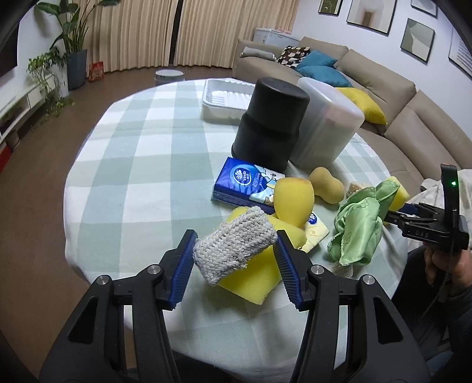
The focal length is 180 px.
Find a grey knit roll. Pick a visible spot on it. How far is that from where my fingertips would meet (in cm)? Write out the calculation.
Where the fingertips would meet: pixel (234, 235), depth ≈ 13.1 cm
Grey knit roll: pixel (221, 253), depth ≈ 10.0 cm
Ahead = object depth - fingertip depth = 10.0 - 13.1 = -3.1 cm
Right of the fingertips ≈ -0.7 cm
Down from the fingertips ≈ 0.3 cm
Distance = sqrt(ahead^2 + right^2 + down^2) = sqrt((-3.1)^2 + (-0.7)^2 + 0.3^2) = 3.2 cm
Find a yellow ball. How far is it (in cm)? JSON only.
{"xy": [294, 197], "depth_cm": 14.6}
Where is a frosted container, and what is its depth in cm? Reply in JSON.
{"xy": [332, 120], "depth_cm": 20.1}
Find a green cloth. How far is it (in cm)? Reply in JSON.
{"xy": [357, 221], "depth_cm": 13.4}
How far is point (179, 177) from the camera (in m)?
0.215
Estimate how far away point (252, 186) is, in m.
0.189
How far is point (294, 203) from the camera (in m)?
0.144
